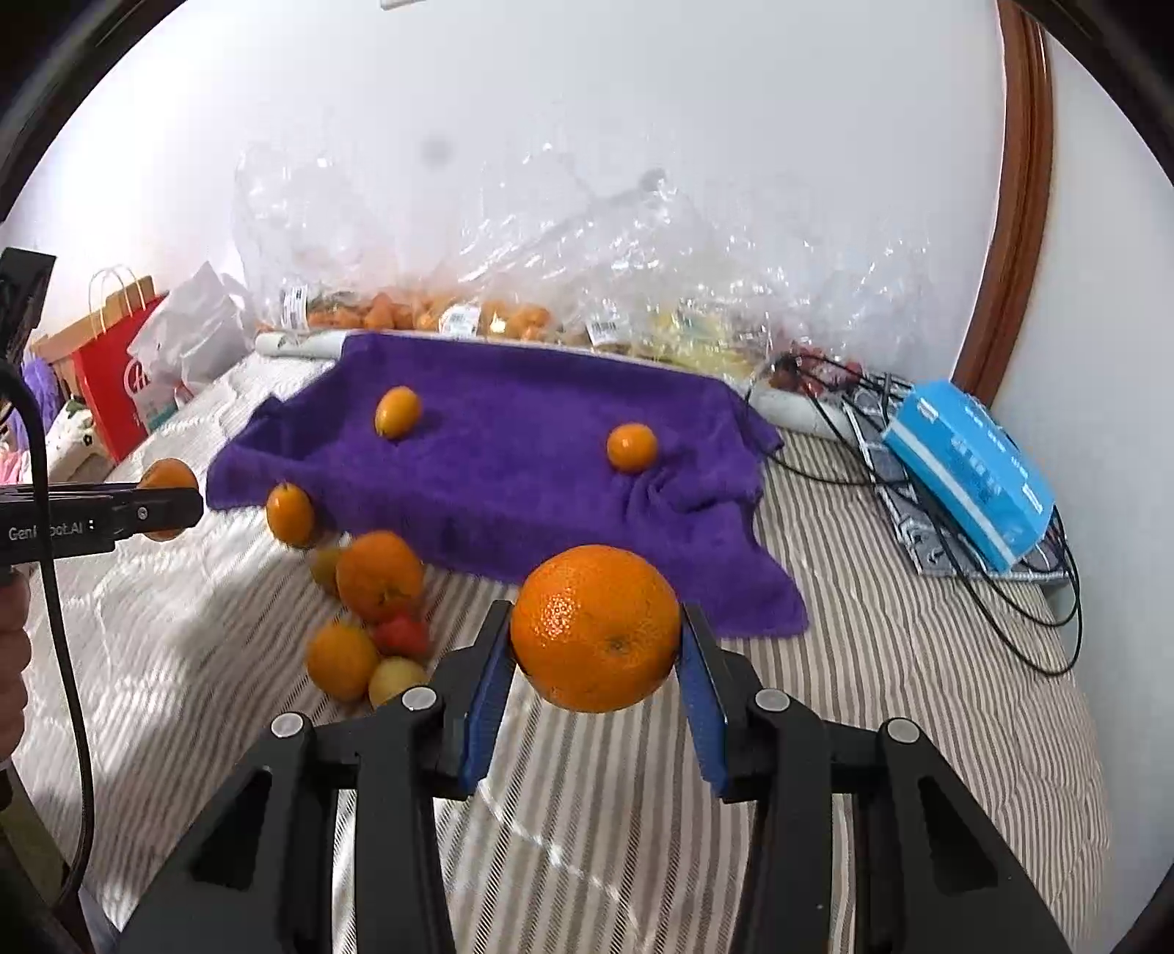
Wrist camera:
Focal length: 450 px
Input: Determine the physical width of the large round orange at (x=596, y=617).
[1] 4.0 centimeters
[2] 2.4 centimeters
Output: 1
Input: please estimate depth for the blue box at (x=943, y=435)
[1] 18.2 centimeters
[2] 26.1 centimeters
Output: 2
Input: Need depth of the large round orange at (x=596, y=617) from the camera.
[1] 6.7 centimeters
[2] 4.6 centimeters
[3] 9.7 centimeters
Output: 3
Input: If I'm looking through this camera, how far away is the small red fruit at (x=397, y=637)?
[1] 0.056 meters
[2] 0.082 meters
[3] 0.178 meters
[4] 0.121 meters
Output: 3
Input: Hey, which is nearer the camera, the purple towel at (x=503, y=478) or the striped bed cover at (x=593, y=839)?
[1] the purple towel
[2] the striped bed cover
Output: 2
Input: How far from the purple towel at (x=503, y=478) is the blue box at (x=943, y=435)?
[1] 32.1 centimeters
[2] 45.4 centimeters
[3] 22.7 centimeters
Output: 1
